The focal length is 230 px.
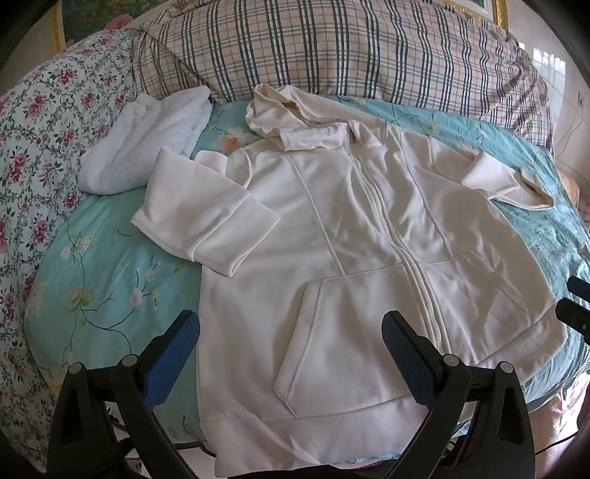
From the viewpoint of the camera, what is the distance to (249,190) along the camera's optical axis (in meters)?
0.355

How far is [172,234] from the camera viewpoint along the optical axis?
0.990 feet

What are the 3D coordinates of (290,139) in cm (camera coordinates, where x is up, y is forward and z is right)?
(19.4, 38.0, 0.1)

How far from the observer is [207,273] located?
271mm

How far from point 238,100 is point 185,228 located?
0.449 m

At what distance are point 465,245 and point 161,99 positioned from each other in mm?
862

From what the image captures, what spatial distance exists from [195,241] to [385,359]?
274mm

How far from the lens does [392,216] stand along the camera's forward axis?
1.051 ft

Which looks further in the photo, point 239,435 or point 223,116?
point 223,116

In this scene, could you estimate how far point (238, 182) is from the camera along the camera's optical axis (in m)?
0.367

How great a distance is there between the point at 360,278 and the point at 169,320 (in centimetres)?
23.9

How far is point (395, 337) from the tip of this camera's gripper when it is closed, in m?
0.063

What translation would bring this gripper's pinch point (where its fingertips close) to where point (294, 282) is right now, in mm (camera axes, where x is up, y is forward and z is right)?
(-7, 134, 5)

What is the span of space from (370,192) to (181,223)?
0.985 ft

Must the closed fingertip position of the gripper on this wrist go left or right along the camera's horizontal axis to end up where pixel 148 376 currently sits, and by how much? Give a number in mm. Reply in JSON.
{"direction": "left", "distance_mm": 48}

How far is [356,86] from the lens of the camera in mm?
471

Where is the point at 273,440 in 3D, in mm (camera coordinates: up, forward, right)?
(-181, 156, -15)

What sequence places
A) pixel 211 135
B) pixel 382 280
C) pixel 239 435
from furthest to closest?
1. pixel 211 135
2. pixel 382 280
3. pixel 239 435

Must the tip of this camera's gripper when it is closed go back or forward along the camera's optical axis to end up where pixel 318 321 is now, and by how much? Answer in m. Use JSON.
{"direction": "forward", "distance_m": 0.100}

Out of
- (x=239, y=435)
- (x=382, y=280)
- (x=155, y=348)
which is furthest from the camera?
(x=382, y=280)

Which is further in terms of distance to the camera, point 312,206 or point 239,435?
point 312,206

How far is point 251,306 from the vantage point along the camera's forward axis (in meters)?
0.244

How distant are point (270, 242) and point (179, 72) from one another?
0.594m

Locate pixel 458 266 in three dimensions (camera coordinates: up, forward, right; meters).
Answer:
(-0.028, 0.258, 0.238)

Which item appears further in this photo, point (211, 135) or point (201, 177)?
point (211, 135)

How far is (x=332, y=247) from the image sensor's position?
292 mm

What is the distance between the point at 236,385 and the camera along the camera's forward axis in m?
0.188
